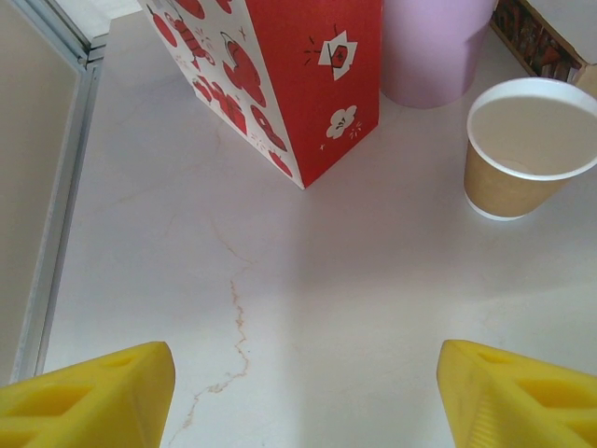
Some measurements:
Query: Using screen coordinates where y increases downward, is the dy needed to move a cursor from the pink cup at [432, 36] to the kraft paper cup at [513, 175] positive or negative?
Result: Positive.
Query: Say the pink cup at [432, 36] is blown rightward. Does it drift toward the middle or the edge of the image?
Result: The edge.
